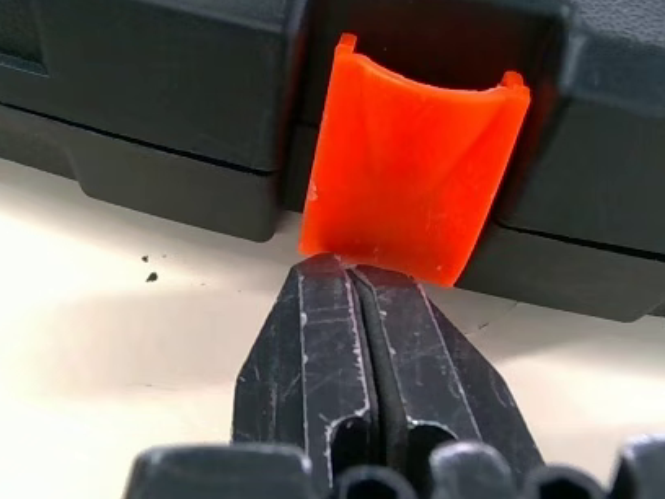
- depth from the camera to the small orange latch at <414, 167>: 89 mm
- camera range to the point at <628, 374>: 122 mm
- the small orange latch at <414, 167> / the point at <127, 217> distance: 64 mm
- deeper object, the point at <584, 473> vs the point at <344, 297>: the point at <344, 297>
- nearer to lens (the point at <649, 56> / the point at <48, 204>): the point at <649, 56>
